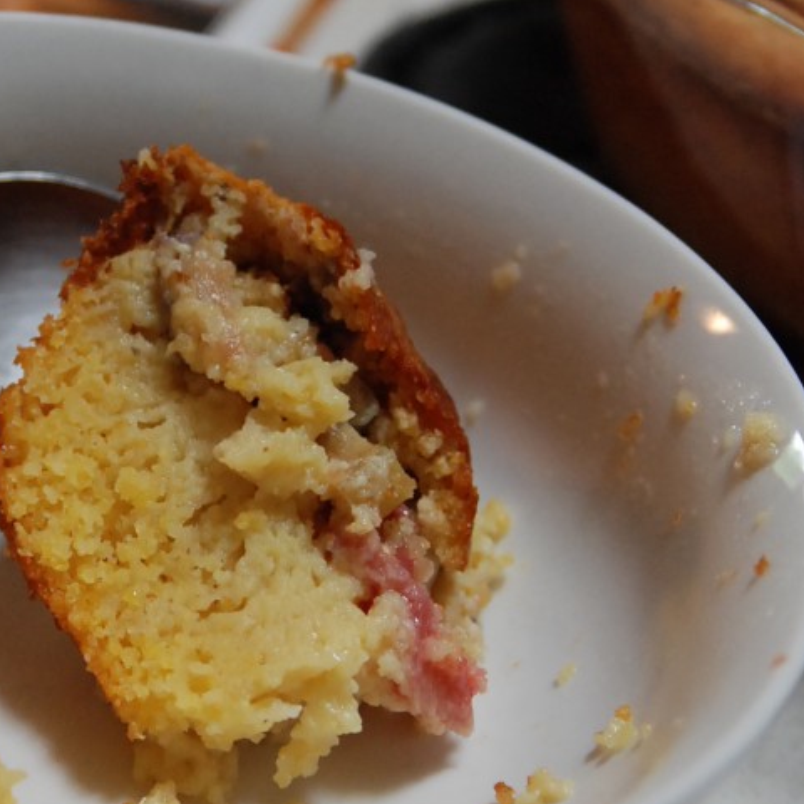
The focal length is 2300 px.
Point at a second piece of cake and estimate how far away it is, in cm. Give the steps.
Position in the image: (237, 486)
Edge pixels: (154, 153), (309, 774)
Apparent span = sqrt((309 - 154)**2 + (774 - 153)**2) = 640 px
True span ~ 7.3 cm
Depth = focal length * true span / apparent span = 2300 * 7.3 / 640 = 26.2 cm
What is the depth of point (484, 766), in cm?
25.6
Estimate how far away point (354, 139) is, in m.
0.289
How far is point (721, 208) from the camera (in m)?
0.309
